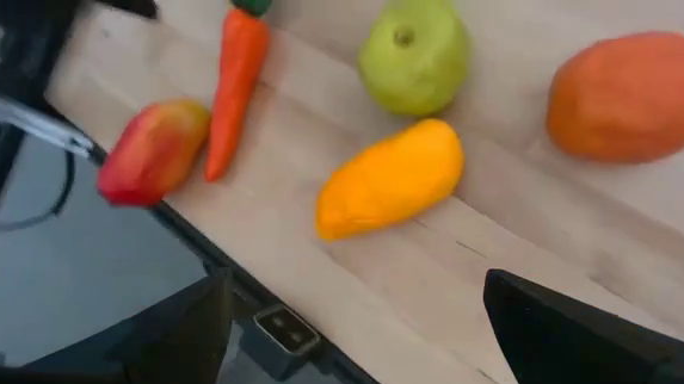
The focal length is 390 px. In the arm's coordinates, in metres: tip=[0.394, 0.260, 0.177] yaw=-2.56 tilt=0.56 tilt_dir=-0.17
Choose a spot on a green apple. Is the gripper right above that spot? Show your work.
Green apple: pixel (416, 49)
Going straight down, the gripper lands at: (451, 245)
Error right in the picture: about -0.013 m
Error up in the picture: about 0.122 m
Picture right, in the arm's axes = (cos(yaw), sin(yaw)) = (cos(-2.56), sin(-2.56)) = (-0.836, -0.549)
Picture up, in the arm's axes = (-sin(yaw), cos(yaw)) = (0.549, -0.836)
Move = error right * picture right + error up * picture up = -0.013 * (-0.836, -0.549) + 0.122 * (0.549, -0.836) = (0.078, -0.095) m
Goal = tip + move = (0.394, 0.260) + (0.078, -0.095) = (0.472, 0.165) m
Length of the move = sqrt(0.078^2 + (-0.095)^2) = 0.123 m
Lined up (within 0.02 m)? 0.123 >= 0.02, so no
